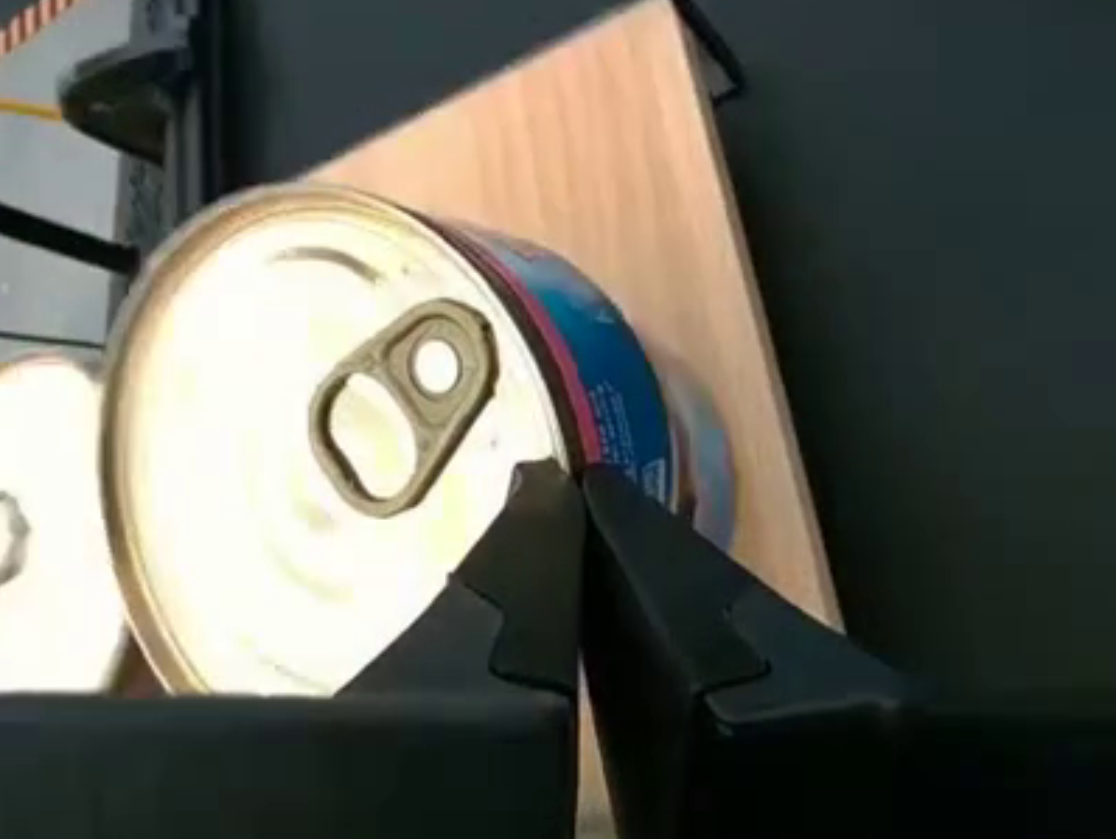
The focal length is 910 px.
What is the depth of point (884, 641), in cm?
20.9
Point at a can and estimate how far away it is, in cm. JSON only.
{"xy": [365, 352], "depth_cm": 12.8}
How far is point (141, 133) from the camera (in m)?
0.38
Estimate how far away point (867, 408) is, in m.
0.22
